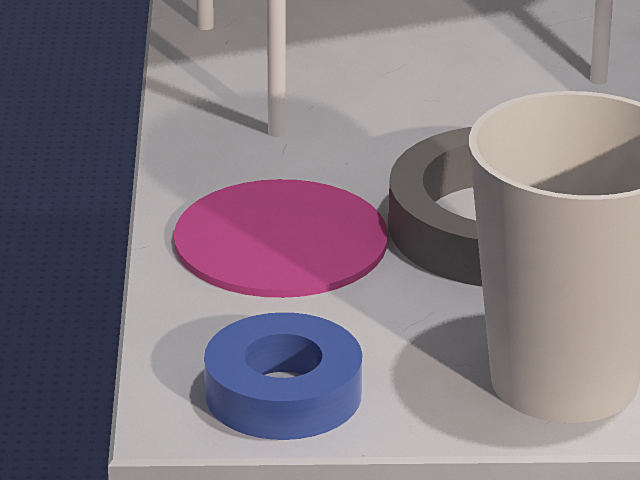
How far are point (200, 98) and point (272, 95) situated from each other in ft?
0.191

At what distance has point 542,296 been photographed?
96.7cm

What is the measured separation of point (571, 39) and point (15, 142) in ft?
5.303

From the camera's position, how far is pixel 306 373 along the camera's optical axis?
3.279 ft

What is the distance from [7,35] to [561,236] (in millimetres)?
2195

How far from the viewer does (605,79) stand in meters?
1.254

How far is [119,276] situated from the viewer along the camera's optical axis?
2595 millimetres

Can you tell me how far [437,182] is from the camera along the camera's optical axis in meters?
1.149

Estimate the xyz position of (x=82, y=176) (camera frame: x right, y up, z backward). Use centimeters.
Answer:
(-26.6, 7.1, -277.4)

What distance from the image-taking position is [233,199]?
45.16 inches

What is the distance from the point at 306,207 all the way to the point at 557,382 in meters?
0.195

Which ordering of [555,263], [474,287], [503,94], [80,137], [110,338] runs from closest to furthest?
[555,263] → [474,287] → [503,94] → [110,338] → [80,137]

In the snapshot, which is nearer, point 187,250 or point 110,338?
point 187,250

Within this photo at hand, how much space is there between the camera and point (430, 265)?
1099 mm

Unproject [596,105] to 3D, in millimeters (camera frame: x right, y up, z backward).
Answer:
(112, 55, -1006)

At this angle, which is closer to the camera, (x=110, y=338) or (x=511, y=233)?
(x=511, y=233)

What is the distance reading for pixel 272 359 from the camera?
3.379ft

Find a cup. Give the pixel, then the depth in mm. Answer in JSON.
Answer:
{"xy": [560, 251], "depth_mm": 950}
